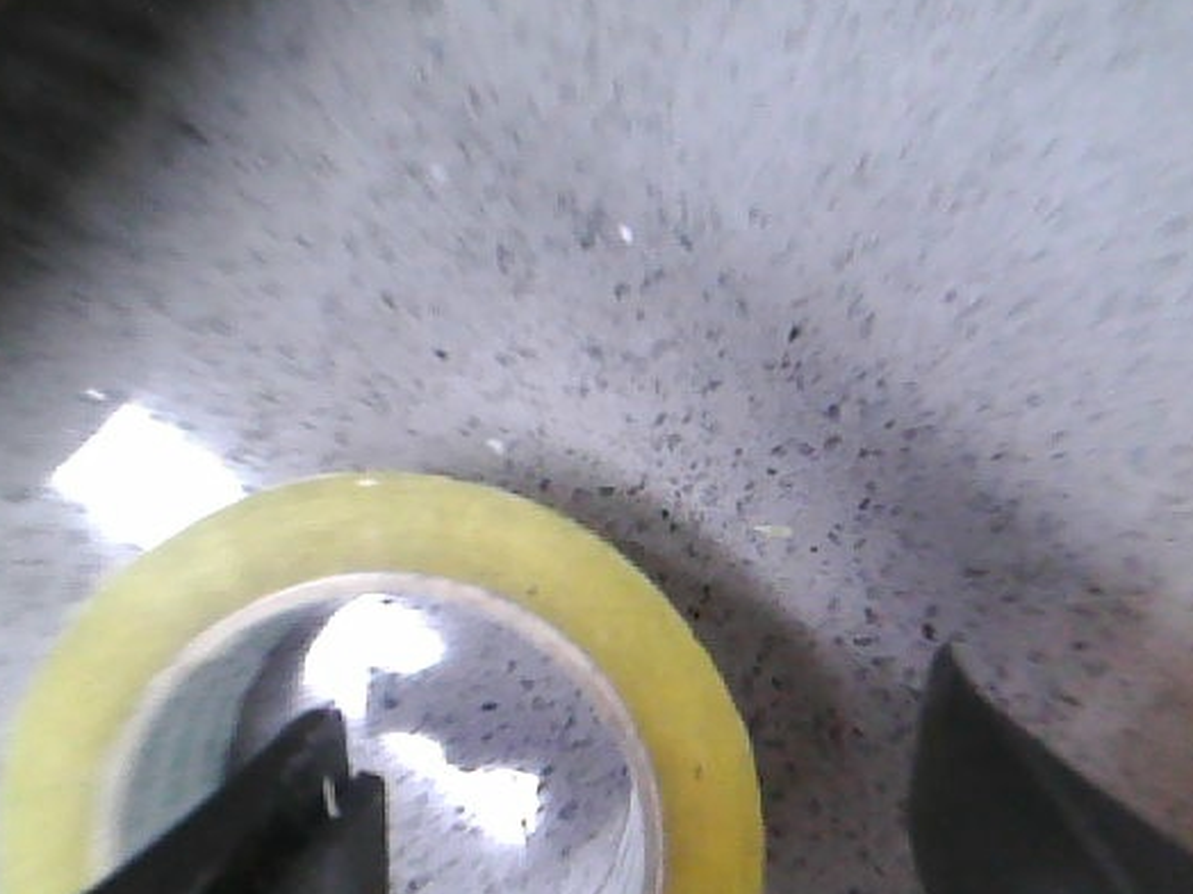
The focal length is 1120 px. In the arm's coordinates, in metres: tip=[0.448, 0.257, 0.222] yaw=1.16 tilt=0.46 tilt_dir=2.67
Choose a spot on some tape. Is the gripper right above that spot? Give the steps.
Tape: at (401, 524)
Going straight down, the gripper lands at: (635, 729)
Gap right in the picture ≈ -0.033 m
Gap up in the picture ≈ 0.030 m
Picture right, in the arm's axes = (cos(yaw), sin(yaw)) = (cos(1.16), sin(1.16)) = (0.399, 0.917)
Picture up, in the arm's axes = (-sin(yaw), cos(yaw)) = (-0.917, 0.399)
Move = gap right · picture right + gap up · picture up = -0.033 · (0.399, 0.917) + 0.030 · (-0.917, 0.399) = (-0.041, -0.018) m
Target = tip + move = (0.448, 0.257) + (-0.041, -0.018) = (0.407, 0.239) m
Length of the move = √((-0.041)² + (-0.018)²) = 0.045 m
Lined up (within 0.02 m)? 0.045 ≥ 0.02, so no
